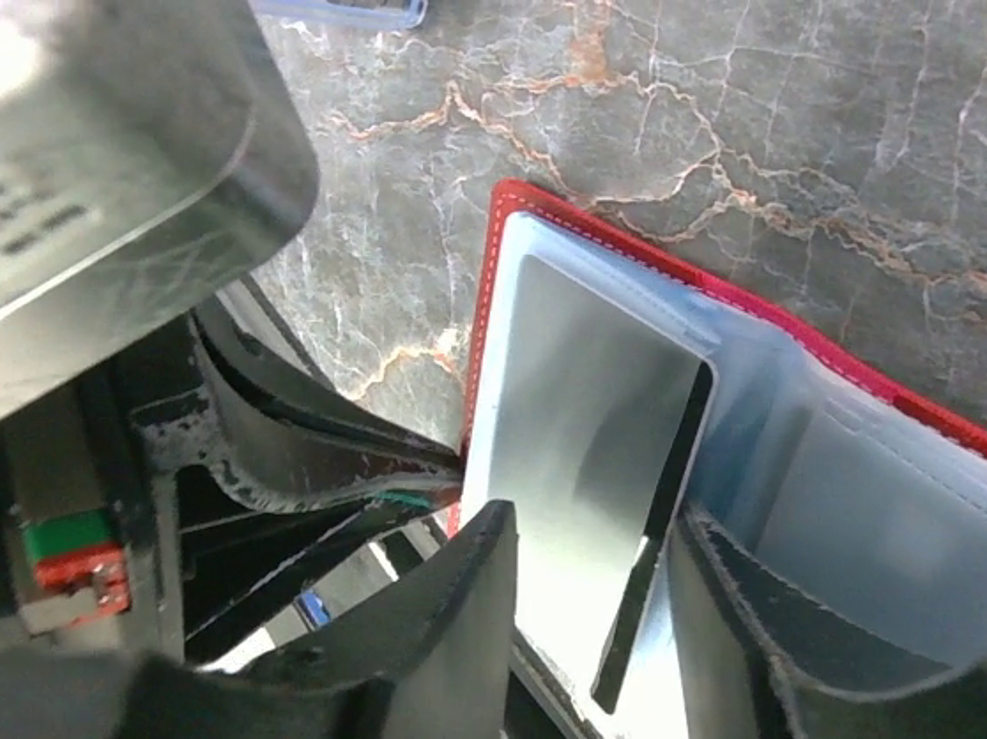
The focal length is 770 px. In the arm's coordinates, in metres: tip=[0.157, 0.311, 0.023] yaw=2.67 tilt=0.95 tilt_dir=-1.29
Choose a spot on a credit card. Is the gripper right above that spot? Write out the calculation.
Credit card: pixel (579, 388)
Where the gripper would land: (610, 508)
Gap right in the image ≈ -0.009 m
Gap up in the image ≈ 0.024 m
Image right, in the arm's axes = (cos(yaw), sin(yaw)) = (cos(2.67), sin(2.67)) = (-0.891, 0.454)
Image up, in the arm's axes = (-sin(yaw), cos(yaw)) = (-0.454, -0.891)
Move = gap right · image right + gap up · image up = -0.009 · (-0.891, 0.454) + 0.024 · (-0.454, -0.891) = (-0.003, -0.025) m
New position = tip + move = (0.157, 0.311) + (-0.003, -0.025) = (0.154, 0.286) m
Length of the move = √((-0.003)² + (-0.025)²) = 0.025 m
Lined up (within 0.02 m)? 0.025 ≥ 0.02, so no
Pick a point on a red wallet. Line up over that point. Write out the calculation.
Red wallet: pixel (913, 515)
Where the gripper would land: (610, 508)
Gap right in the image ≈ 0.059 m
Gap up in the image ≈ 0.013 m
Image right, in the arm's axes = (cos(yaw), sin(yaw)) = (cos(2.67), sin(2.67)) = (-0.891, 0.454)
Image up, in the arm's axes = (-sin(yaw), cos(yaw)) = (-0.454, -0.891)
Move = gap right · image right + gap up · image up = 0.059 · (-0.891, 0.454) + 0.013 · (-0.454, -0.891) = (-0.058, 0.015) m
New position = tip + move = (0.157, 0.311) + (-0.058, 0.015) = (0.099, 0.326) m
Length of the move = √((-0.058)² + 0.015²) = 0.060 m
Already lined up (within 0.02 m)? 0.060 ≥ 0.02, so no
